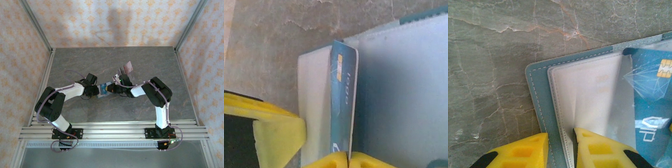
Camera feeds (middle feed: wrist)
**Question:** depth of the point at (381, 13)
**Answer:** 4.7 inches

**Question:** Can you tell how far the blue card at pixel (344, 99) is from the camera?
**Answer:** 3.9 inches

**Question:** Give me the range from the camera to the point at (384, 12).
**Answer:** 4.6 inches

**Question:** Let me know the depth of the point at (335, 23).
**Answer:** 6.2 inches

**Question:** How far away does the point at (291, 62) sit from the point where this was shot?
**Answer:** 8.4 inches

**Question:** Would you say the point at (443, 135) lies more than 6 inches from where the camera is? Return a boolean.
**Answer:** False

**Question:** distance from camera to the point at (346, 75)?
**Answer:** 3.8 inches

